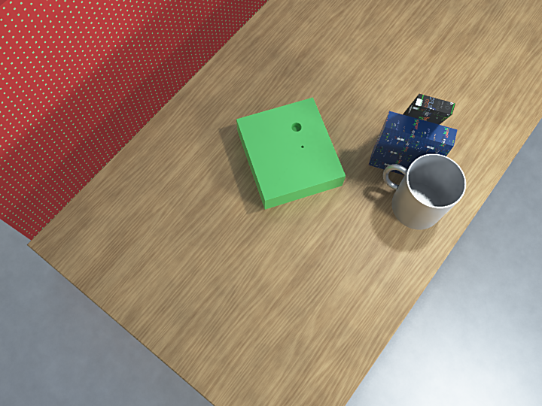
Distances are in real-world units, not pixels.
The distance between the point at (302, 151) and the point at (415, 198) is 9.1 inches.
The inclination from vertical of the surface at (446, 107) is 70°.
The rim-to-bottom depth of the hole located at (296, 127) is 0.6 inches.
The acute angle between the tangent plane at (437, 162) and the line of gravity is 0°.
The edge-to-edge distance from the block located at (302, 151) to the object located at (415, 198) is 2.7 inches.
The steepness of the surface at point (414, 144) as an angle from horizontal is 90°.
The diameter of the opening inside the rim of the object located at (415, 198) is 3.8 inches.
